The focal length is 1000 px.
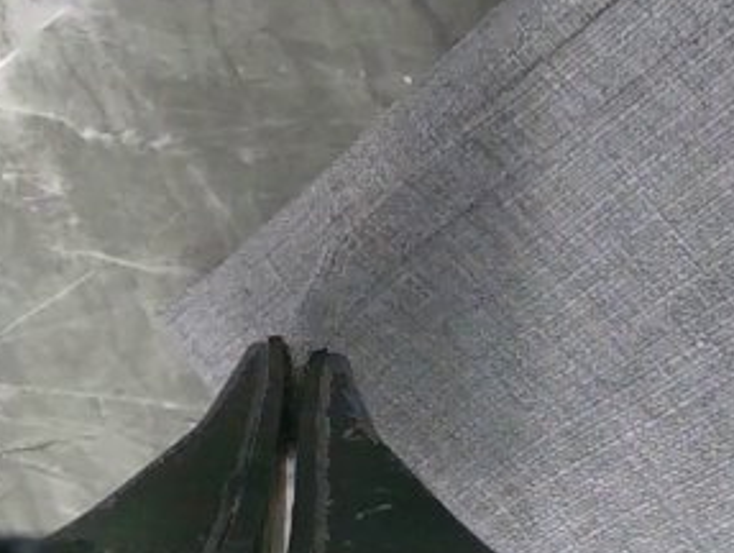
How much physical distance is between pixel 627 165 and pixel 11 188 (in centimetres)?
12.4

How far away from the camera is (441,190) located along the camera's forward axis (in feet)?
0.541

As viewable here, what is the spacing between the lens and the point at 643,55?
0.146 m

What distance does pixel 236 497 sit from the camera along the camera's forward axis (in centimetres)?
9.0

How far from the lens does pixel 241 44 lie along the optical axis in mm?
177

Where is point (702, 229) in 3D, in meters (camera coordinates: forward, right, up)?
(0.150, 0.050, 0.007)

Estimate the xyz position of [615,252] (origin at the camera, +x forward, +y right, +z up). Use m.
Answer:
(0.156, 0.038, 0.004)

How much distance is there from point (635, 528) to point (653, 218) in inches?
2.07

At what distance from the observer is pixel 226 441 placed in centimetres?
10.5

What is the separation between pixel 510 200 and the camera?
0.529 feet

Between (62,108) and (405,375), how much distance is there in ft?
0.279

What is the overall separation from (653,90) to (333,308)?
0.215 ft

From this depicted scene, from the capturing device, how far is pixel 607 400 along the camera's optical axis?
163 mm

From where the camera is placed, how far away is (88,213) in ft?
0.651

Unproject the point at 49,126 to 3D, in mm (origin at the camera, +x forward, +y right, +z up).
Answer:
(197, -63, 30)

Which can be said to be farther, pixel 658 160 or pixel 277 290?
pixel 277 290

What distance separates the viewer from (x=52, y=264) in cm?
20.5

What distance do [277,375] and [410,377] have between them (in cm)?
4.8

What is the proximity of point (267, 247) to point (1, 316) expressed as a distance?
0.071 metres
